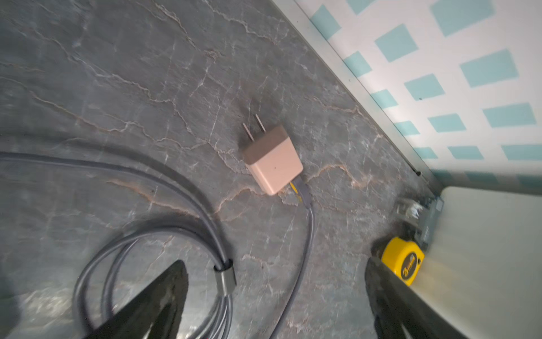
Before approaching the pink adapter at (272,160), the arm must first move 1 millimetre to the left and 21 millimetres up.
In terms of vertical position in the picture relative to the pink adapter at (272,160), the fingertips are further down.
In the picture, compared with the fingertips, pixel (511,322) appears lower.
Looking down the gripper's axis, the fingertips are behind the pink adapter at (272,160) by 78 millimetres.
